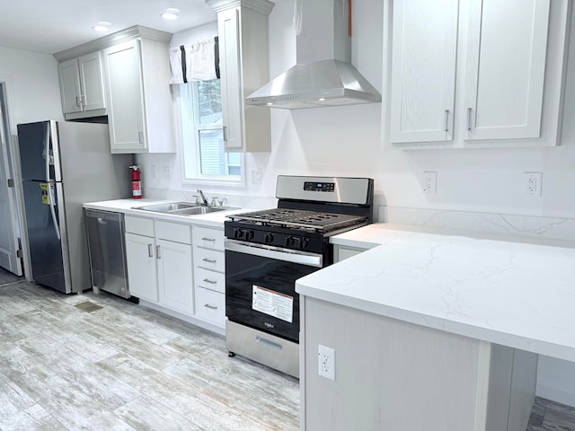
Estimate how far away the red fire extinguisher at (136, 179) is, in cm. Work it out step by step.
Endpoints: (134, 164), (138, 199)
True size ≈ 35.3 cm
Size in pixels = √((138 - 134)² + (199 - 164)²) = 35 px
Focal length ≈ 410 px
Depth = focal length · true size / size in pixels = 410 · 35.3 / 35 = 413.5 cm
